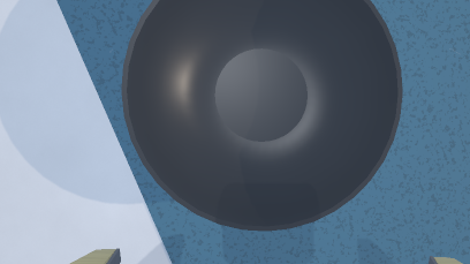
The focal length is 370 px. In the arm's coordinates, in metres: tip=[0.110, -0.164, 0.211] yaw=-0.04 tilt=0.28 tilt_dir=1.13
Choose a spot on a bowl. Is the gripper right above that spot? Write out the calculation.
Bowl: pixel (262, 89)
Spot straight below the gripper: (254, 180)
Gap right in the image ≈ 0.005 m
Gap up in the image ≈ 0.064 m
Image right, in the arm's axes = (cos(yaw), sin(yaw)) = (cos(-0.04), sin(-0.04)) = (0.999, -0.040)
Image up, in the arm's axes = (-sin(yaw), cos(yaw)) = (0.040, 0.999)
Move = gap right × image right + gap up × image up = 0.005 × (0.999, -0.040) + 0.064 × (0.040, 0.999) = (0.008, 0.064) m
Target = tip + move = (0.110, -0.164) + (0.008, 0.064) = (0.118, -0.100) m
Length of the move = √(0.008² + 0.064²) = 0.064 m
Lined up (within 0.02 m)? 0.064 ≥ 0.02, so no
